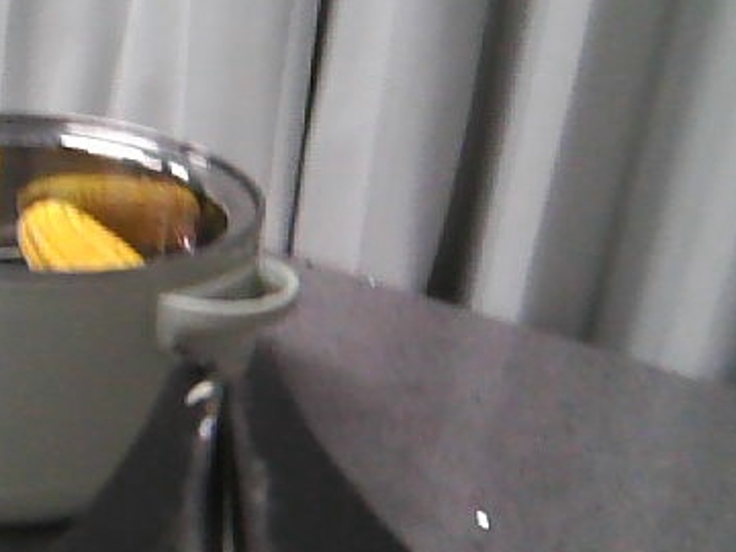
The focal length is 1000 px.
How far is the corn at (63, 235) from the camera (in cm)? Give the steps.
True size ~ 5.4 cm
Opposite edges: (19, 235), (117, 235)
Apparent size = 117 - 19 = 98 px
Depth = focal length * true size / apparent size = 1000 * 5.4 / 98 = 55.1 cm
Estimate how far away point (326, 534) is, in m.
0.078
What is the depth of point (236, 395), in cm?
10.3
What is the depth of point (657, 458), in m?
0.577
